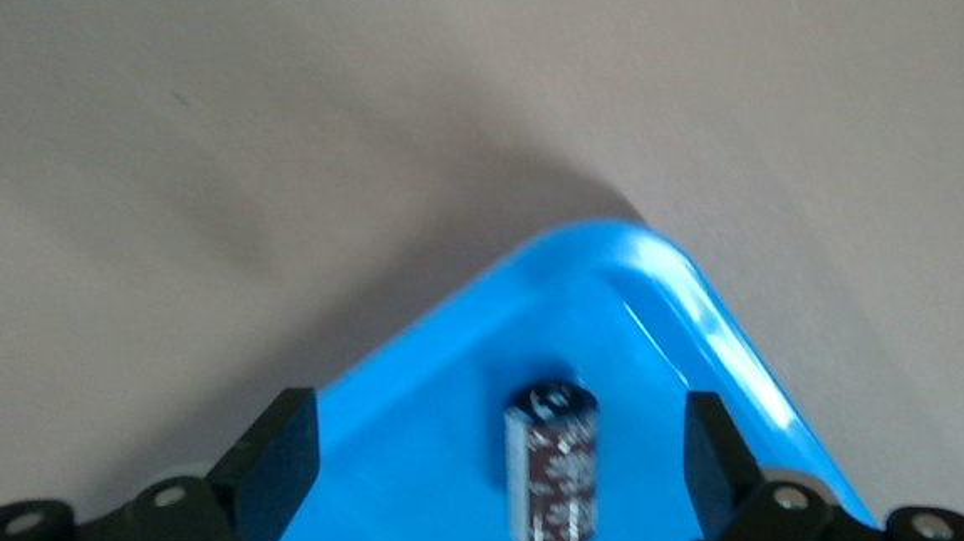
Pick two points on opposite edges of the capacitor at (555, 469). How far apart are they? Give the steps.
True size: about 2.7 cm
Edges: (507, 469), (596, 469)
Apparent size = 596 - 507 = 89 px
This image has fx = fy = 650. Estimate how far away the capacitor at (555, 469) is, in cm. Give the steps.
Depth = focal length * true size / apparent size = 650 * 2.7 / 89 = 19.7 cm
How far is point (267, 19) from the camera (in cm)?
19.4
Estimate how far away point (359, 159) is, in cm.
20.4
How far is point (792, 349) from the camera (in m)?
0.231
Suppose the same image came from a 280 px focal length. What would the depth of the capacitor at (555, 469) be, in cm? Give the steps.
Depth = focal length * true size / apparent size = 280 * 2.7 / 89 = 8.5 cm
